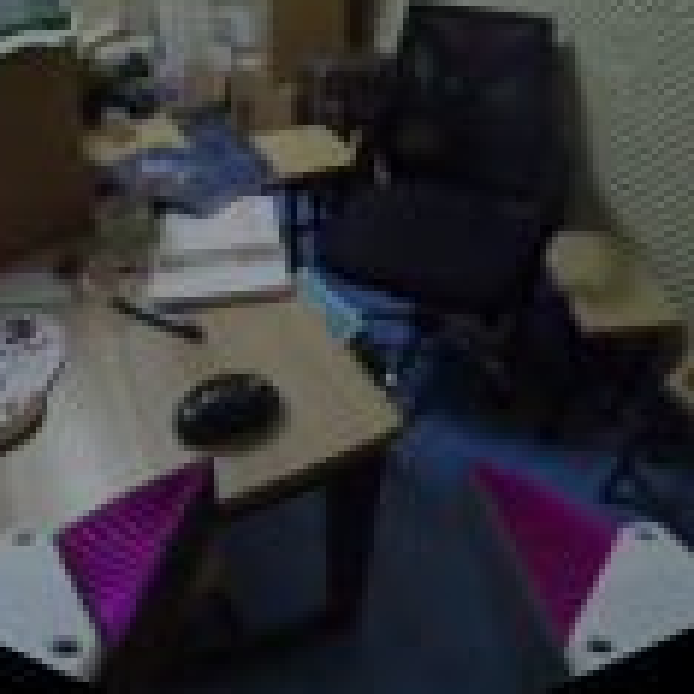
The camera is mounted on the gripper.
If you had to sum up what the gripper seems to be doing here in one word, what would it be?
Reaching
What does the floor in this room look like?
Blue, like carpet
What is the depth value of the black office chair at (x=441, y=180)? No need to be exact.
It's about 5 ft away.
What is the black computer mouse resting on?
A wooden desk
